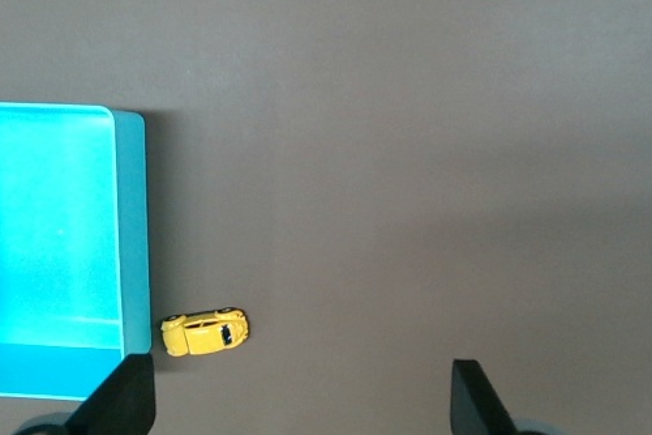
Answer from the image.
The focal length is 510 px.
Q: width of the yellow beetle car, in cm? Number only.
A: 4.8
Q: distance camera the teal bin
Measure in cm. Number only.
A: 56.3
Q: How long is the yellow beetle car in actual size, in cm? Number only.
A: 10.8
Q: What distance separates the teal bin at [133, 231] from the yellow beetle car at [205, 333], in cm? Number only.
A: 14.9
